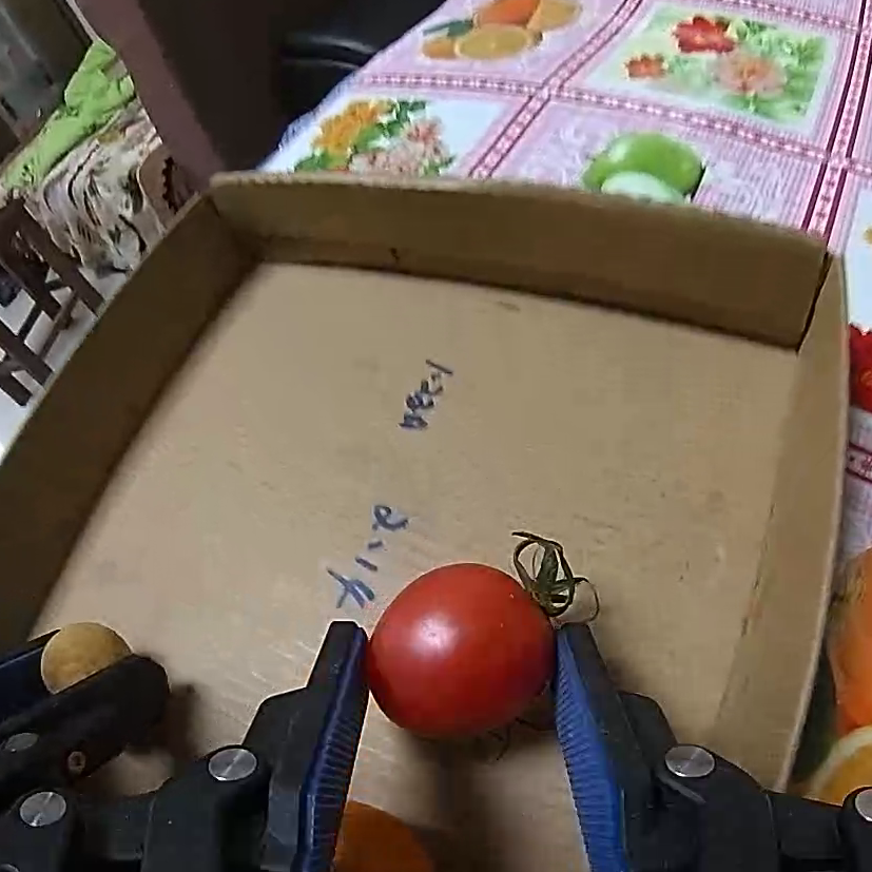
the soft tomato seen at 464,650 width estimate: 3.4 cm
